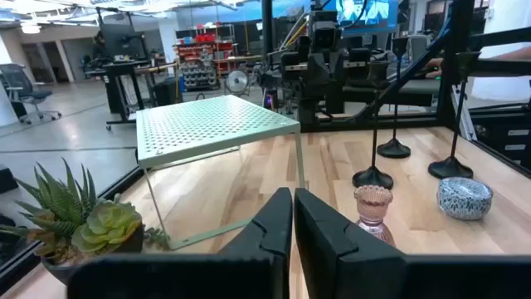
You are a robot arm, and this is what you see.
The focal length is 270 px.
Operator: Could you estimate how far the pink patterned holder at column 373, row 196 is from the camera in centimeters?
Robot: It's roughly 28.2 cm from the lens.
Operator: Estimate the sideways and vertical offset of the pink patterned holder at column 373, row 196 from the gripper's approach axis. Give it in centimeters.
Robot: It's 10.1 cm right and 8.5 cm down.
